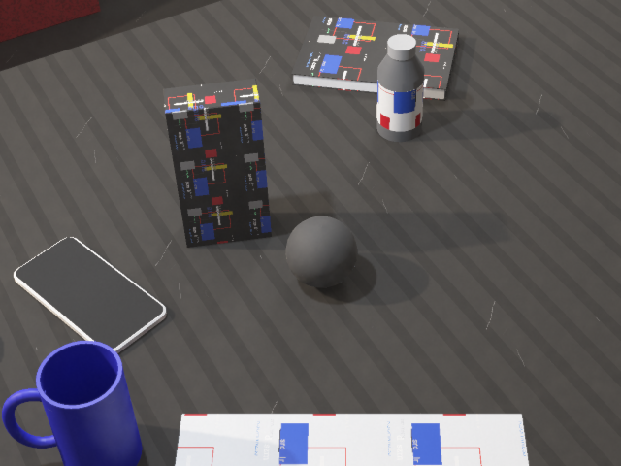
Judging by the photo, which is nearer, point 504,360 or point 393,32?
point 504,360

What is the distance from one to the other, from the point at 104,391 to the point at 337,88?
0.519 m

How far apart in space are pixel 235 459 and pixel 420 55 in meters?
0.589

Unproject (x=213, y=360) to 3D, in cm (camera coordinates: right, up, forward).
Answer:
(-8.9, -11.7, 99.5)

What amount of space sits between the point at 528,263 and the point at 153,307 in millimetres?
369

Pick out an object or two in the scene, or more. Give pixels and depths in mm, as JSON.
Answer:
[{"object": "book", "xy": [363, 49], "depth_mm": 1311}, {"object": "mug", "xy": [87, 424], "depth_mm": 843}]

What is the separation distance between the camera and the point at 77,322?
102.3 cm

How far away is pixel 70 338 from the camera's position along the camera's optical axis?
102.0 centimetres

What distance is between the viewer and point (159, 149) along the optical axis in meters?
1.214

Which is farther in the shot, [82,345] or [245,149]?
[245,149]

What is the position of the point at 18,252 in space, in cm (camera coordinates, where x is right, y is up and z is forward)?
(-29.8, -2.0, 110.5)

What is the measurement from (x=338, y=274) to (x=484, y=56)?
0.436 m

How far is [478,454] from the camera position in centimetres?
91.1

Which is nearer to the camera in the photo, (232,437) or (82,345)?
(82,345)

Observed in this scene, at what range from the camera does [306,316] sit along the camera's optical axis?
1.029m

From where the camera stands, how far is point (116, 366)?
87.2 centimetres

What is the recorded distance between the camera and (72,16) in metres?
2.643

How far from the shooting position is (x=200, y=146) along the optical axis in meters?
1.012
